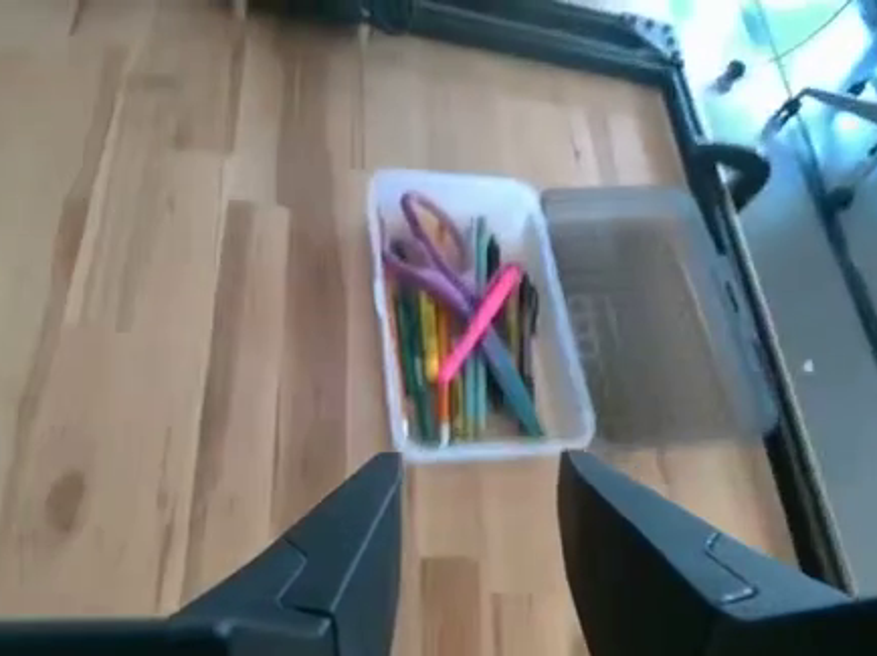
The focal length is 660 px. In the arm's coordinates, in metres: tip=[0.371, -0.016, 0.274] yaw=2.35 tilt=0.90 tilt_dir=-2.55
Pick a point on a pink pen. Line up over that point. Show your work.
Pink pen: at (512, 273)
Spot straight below the gripper: (314, 653)
Gap right in the image ≈ 0.121 m
Gap up in the image ≈ 0.256 m
Image right, in the arm's axes = (cos(yaw), sin(yaw)) = (cos(2.35), sin(2.35)) = (-0.703, 0.711)
Image up, in the arm's axes = (-sin(yaw), cos(yaw)) = (-0.711, -0.703)
Move = gap right · image right + gap up · image up = 0.121 · (-0.703, 0.711) + 0.256 · (-0.711, -0.703) = (-0.267, -0.094) m
New position = tip + move = (0.371, -0.016) + (-0.267, -0.094) = (0.104, -0.110) m
Distance to move = √((-0.267)² + (-0.094)²) = 0.283 m
Lined up already (within 0.02 m)? 0.283 ≥ 0.02, so no
